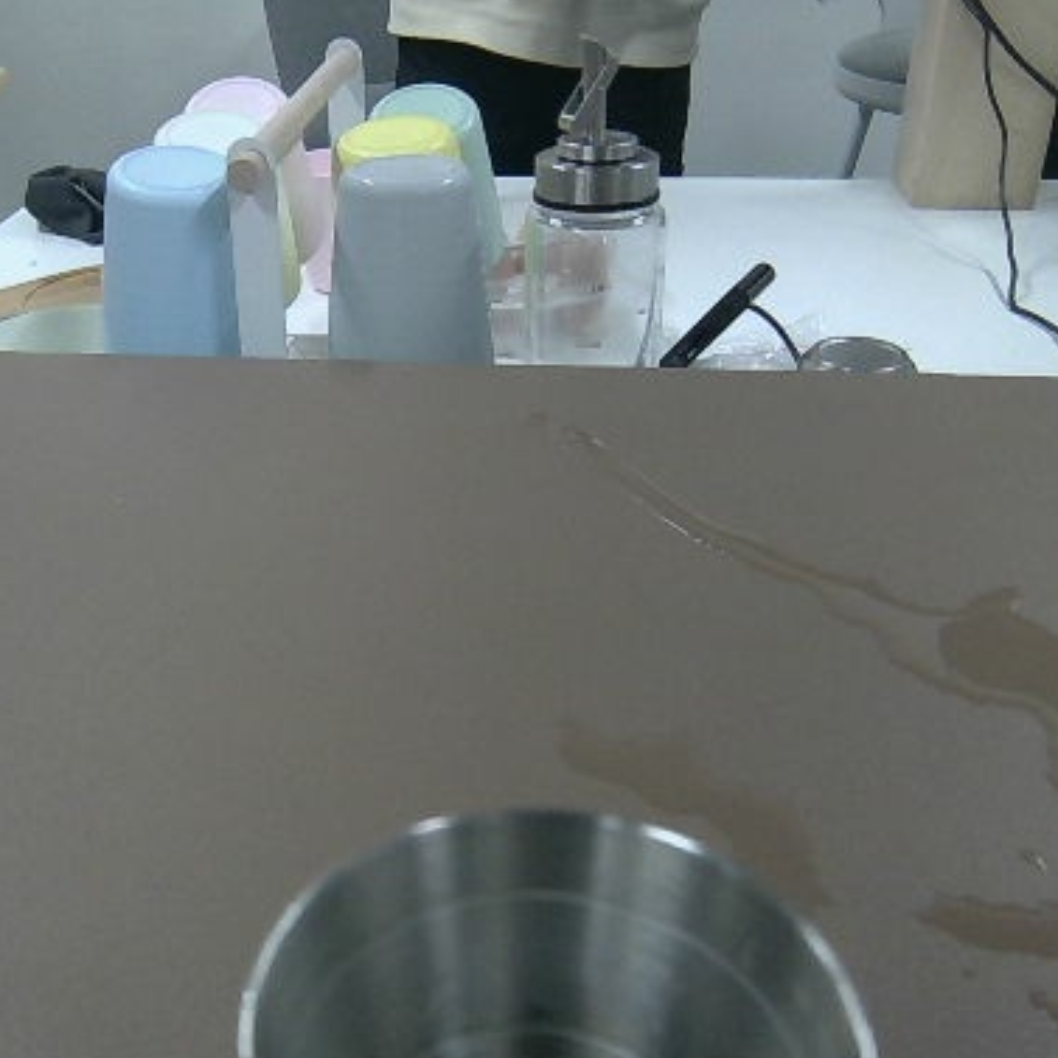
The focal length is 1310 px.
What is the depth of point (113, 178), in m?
0.55
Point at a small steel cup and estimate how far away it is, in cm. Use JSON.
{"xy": [545, 1042], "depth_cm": 12.4}
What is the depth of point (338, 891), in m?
0.11
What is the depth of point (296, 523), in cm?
40.5
